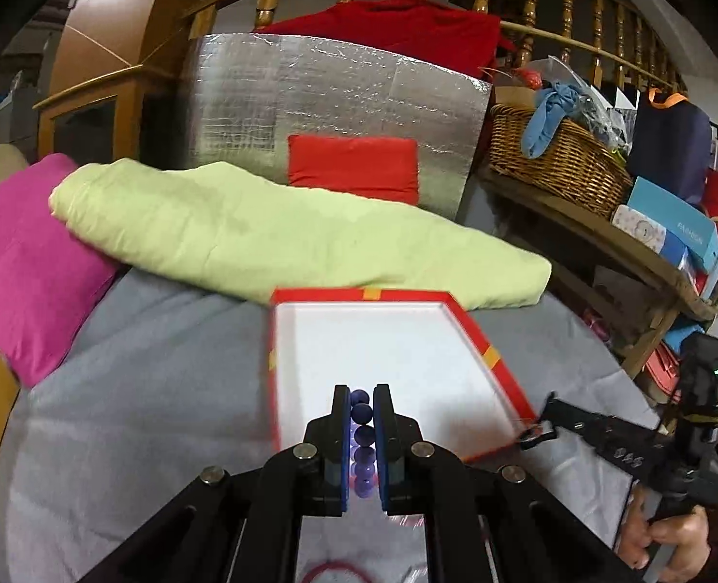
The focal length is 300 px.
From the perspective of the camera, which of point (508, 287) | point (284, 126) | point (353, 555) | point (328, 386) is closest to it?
point (353, 555)

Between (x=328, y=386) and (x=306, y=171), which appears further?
(x=306, y=171)

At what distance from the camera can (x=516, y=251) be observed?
0.55 metres

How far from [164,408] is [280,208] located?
351mm

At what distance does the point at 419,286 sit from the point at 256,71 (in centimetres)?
81.5

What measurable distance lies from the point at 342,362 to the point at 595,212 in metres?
0.78

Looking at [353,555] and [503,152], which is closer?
[353,555]

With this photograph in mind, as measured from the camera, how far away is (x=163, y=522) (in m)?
0.04

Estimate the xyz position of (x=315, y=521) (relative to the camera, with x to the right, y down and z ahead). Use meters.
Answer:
(-0.034, 0.174, 0.175)

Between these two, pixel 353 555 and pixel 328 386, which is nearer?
pixel 353 555

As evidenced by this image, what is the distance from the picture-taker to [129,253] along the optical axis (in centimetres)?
30.6

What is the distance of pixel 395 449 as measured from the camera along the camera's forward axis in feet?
0.23

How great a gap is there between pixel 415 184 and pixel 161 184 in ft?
2.44

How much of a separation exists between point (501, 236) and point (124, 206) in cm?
124.3

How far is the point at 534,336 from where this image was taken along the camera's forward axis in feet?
1.53

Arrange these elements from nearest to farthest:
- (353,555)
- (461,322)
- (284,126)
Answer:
(353,555)
(461,322)
(284,126)

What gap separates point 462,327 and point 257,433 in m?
0.31

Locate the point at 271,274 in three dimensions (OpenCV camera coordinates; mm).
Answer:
(-113, -23, 377)

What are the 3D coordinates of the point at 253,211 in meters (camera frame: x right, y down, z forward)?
(-0.167, -0.130, 0.442)

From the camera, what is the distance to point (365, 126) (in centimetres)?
85.5

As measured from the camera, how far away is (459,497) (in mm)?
50

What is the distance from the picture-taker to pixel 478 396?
313 mm

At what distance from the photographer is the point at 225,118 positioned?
747mm
